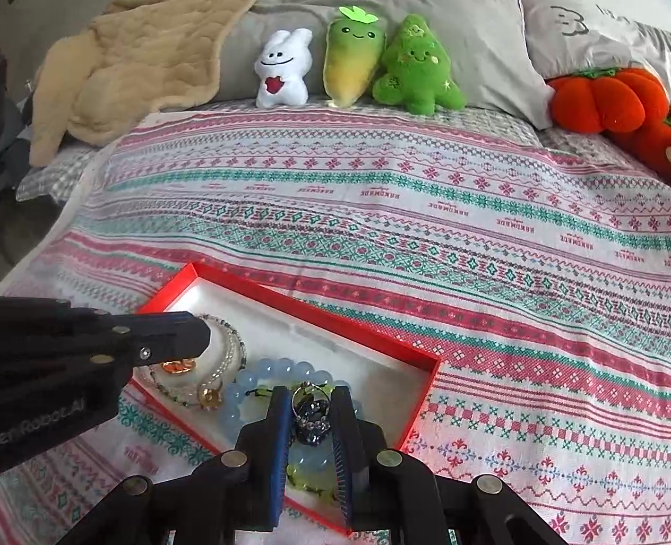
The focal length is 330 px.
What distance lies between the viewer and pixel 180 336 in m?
0.124

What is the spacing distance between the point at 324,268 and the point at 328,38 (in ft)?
1.648

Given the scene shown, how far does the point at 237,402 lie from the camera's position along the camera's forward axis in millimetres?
153

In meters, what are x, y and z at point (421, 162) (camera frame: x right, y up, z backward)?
(0.096, 0.124, -0.345)

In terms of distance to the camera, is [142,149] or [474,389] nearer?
[474,389]

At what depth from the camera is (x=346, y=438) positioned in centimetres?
8.0

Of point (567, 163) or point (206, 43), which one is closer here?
point (567, 163)

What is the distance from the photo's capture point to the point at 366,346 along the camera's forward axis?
0.168 meters

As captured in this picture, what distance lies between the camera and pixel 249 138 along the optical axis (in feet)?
1.398

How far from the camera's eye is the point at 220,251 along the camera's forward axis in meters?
0.282

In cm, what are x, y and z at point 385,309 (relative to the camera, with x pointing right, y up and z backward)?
(3.5, -2.6, -22.8)

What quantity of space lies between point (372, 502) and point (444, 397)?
0.137 meters

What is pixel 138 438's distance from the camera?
0.563ft

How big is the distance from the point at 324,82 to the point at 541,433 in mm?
611

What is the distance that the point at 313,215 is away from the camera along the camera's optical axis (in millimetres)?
295

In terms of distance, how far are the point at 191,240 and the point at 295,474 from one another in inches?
9.43

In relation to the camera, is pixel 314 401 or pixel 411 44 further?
pixel 411 44

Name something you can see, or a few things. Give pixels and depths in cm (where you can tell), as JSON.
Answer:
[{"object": "blue bead bracelet", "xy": [279, 368]}, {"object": "tan blanket", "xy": [141, 52]}, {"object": "pale beaded necklace", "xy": [231, 349]}, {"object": "dark-stoned ring", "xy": [311, 413]}, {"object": "red box", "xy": [310, 315], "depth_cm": 17.9}, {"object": "orange pumpkin cushion", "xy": [608, 100]}]
